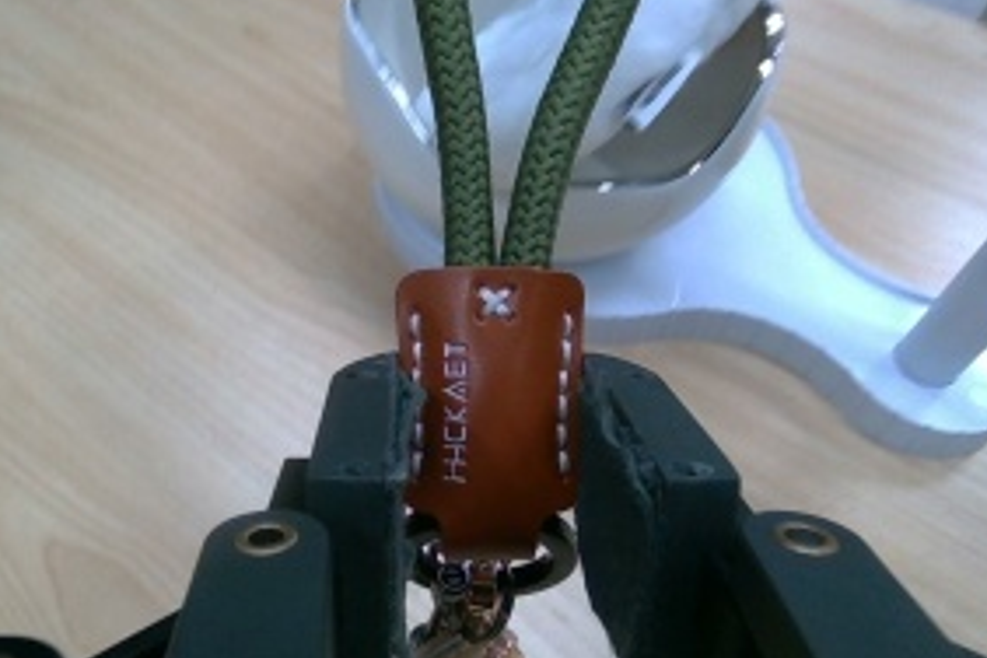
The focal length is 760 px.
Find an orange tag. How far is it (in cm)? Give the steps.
Pixel: (488, 316)
Opposite edges: (490, 267), (490, 558)
Apparent span = 558 - 267 = 291 px
Physical span ≈ 3.6 cm
Depth = focal length * physical span / apparent span = 760 * 3.6 / 291 = 9.4 cm
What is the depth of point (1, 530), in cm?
22.9
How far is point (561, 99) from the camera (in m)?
0.09
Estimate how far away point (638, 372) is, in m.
0.10
